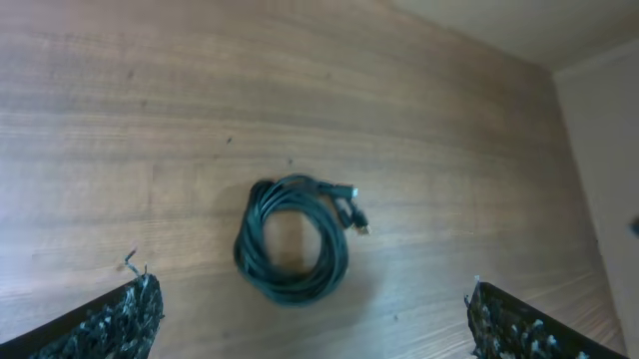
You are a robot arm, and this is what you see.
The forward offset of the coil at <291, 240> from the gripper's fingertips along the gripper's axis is 21 centimeters.
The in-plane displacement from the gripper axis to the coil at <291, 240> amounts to 3 centimeters to the left and 14 centimeters down.
